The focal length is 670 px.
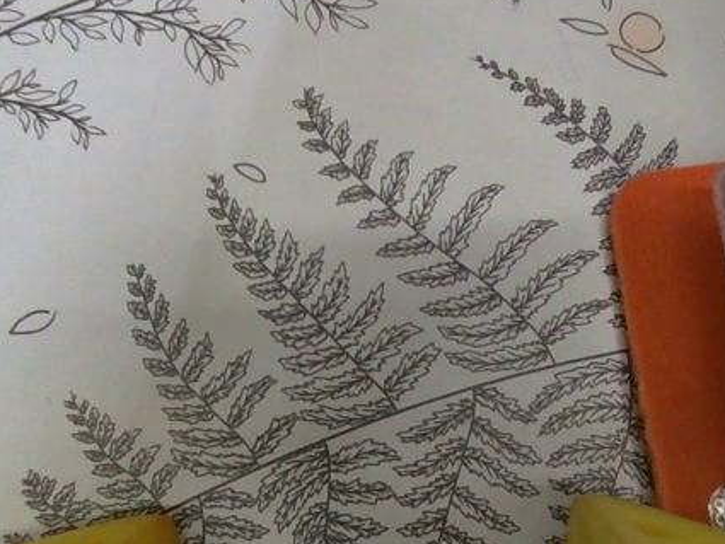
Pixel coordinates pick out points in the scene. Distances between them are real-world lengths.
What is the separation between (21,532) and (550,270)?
0.283 feet

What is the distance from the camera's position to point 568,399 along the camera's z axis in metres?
0.099

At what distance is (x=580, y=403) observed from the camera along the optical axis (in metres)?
0.099

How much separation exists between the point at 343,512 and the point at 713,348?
2.25 inches

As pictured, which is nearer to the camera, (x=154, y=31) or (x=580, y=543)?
(x=580, y=543)

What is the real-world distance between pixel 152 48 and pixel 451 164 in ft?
0.166

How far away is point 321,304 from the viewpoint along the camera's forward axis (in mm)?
100

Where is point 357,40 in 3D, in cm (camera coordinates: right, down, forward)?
(-0.1, -3.7, 10.8)

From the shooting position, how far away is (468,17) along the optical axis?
109 mm

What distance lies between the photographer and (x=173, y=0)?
10.7 cm

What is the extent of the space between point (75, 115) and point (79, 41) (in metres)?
0.012

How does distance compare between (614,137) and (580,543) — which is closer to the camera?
(580,543)

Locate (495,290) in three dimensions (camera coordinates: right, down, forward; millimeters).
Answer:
(20, 3, 101)

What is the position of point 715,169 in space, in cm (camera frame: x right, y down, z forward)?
(5.2, -1.5, 9.8)

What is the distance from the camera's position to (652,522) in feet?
0.263

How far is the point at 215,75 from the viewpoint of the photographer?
0.345ft

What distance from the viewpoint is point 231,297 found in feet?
0.325

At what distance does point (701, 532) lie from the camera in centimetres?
7.7

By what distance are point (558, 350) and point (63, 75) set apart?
8.7 cm
